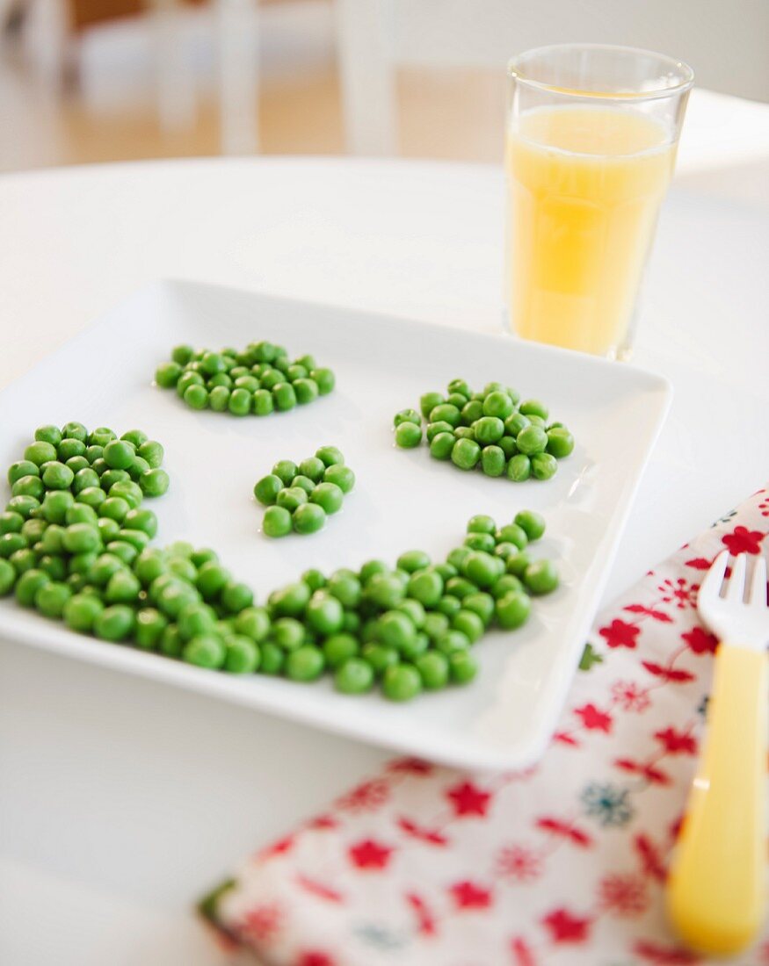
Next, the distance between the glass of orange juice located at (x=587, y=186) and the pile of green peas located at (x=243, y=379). 14.4 cm
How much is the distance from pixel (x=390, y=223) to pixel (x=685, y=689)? 32.5 cm
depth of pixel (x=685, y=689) 45.0 cm
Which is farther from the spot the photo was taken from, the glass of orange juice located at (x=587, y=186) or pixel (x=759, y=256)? pixel (x=759, y=256)
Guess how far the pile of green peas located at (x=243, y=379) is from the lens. 56.5 cm
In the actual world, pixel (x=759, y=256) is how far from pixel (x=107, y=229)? 28.0 cm
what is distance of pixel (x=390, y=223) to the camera 71.2 cm
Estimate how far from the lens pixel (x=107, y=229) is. 69.7 cm
